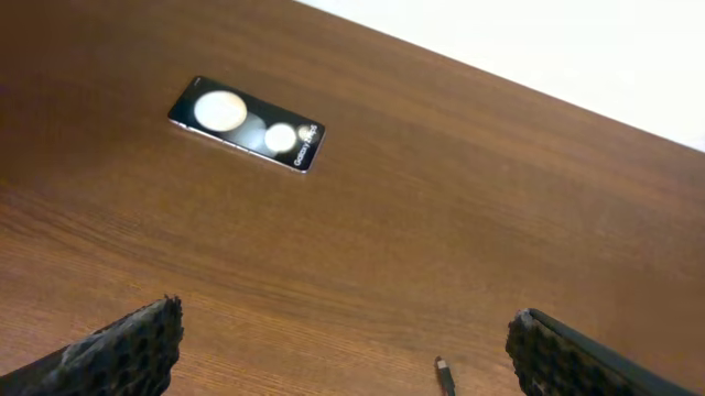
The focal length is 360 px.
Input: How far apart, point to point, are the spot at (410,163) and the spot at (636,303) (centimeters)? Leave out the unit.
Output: 31.9
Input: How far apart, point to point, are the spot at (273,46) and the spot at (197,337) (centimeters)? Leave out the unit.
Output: 36.3
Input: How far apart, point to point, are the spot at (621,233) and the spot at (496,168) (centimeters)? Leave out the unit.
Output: 18.8
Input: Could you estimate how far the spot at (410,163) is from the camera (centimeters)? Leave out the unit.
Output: 44.0
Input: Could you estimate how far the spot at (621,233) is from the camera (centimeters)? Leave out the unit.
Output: 46.8
